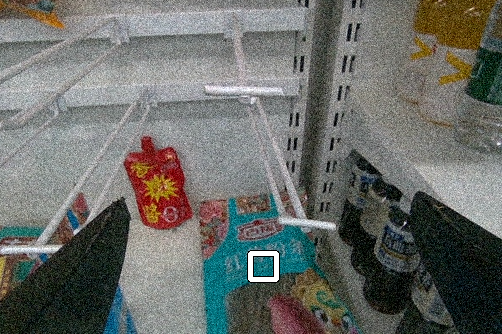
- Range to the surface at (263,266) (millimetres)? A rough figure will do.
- About 489 mm.
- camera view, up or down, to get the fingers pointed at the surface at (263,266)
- Down.
